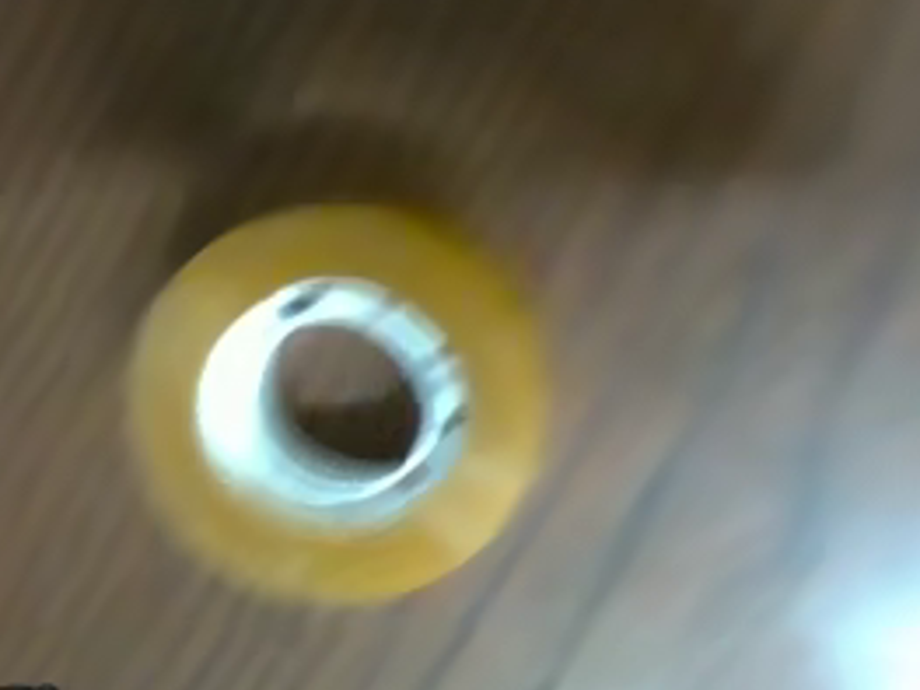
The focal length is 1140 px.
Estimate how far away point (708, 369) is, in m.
0.169
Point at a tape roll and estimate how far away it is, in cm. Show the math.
Location: (323, 523)
Edges: (131, 404), (547, 404)
Apparent size = 547 - 131 = 416 px
Physical size ≈ 5.7 cm
Depth = focal length · physical size / apparent size = 1140 · 5.7 / 416 = 15.6 cm
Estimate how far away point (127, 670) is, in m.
0.181
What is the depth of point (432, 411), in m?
0.157
